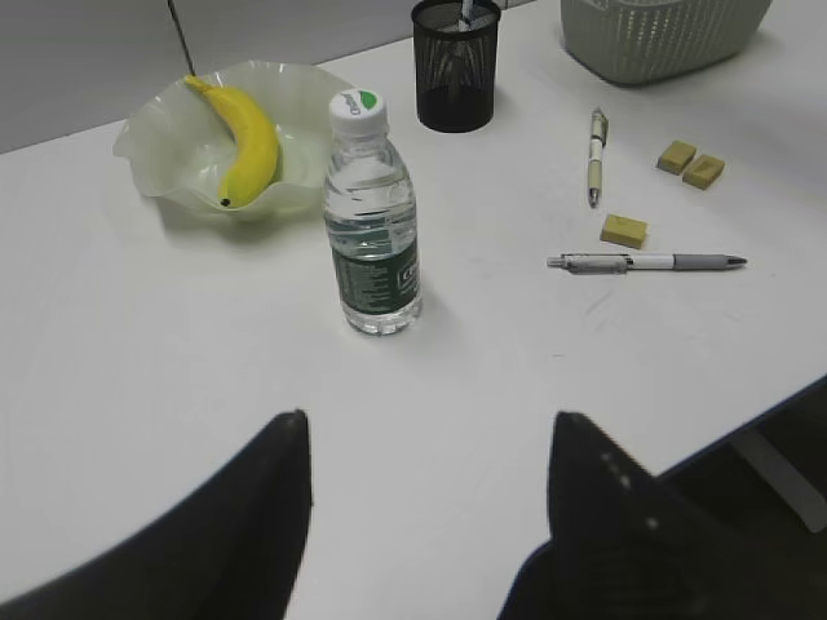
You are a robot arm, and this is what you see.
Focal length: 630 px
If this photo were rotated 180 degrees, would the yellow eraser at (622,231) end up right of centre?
No
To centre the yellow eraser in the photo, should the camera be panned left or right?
Right
